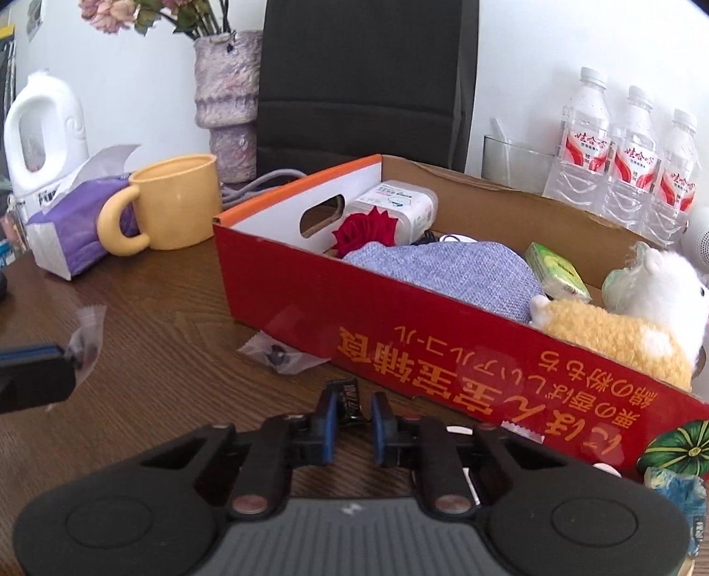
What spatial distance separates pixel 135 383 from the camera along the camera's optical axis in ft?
0.565

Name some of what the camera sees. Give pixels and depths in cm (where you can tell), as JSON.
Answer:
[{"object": "small black foil packet", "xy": [351, 398]}, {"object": "brown wooden counter", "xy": [165, 358], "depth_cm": 19.1}, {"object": "red cardboard box", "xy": [444, 339], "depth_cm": 14.3}]

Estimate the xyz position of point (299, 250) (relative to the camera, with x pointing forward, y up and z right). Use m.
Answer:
(0.159, 0.018, -0.025)

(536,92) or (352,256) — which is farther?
(536,92)

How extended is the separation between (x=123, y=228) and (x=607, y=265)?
48.8 centimetres

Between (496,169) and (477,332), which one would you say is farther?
(496,169)

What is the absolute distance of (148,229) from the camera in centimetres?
29.8

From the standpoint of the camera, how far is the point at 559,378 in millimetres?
122

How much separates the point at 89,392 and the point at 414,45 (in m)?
0.399

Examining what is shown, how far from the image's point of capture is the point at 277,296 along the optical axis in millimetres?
184

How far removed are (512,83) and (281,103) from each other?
11.40 inches

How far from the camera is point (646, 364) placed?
11.7 cm

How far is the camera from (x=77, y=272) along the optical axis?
0.863 feet

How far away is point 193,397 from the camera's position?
0.554 feet

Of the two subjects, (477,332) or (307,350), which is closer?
(477,332)

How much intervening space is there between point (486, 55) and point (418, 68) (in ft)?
0.434

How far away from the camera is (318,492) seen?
131 millimetres

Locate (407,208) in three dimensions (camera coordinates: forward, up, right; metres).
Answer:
(0.296, 0.070, 0.046)
